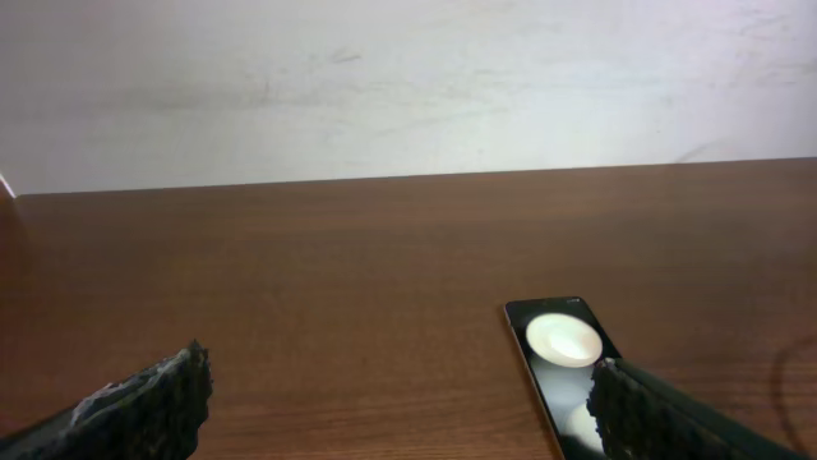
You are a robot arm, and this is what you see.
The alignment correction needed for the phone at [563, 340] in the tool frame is 12.1 cm to the right and 14.6 cm down.
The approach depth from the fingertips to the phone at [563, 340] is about 18.1 cm.
